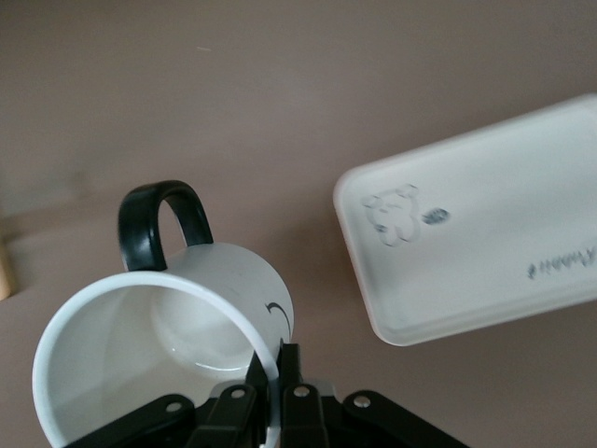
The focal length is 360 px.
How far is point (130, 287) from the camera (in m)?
0.17
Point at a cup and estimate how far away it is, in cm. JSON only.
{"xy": [154, 330], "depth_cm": 19.5}
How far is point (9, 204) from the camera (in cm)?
43.8
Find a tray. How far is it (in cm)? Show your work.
Pixel: (469, 229)
Edge pixels: (460, 135), (517, 317)
Size in pixels = sqrt((517 - 460)^2 + (317 - 135)^2) = 191 px
True size ≈ 22.4 cm
Distance = focal length * true size / size in pixels = 360 * 22.4 / 191 = 42.2 cm
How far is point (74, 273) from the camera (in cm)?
45.1
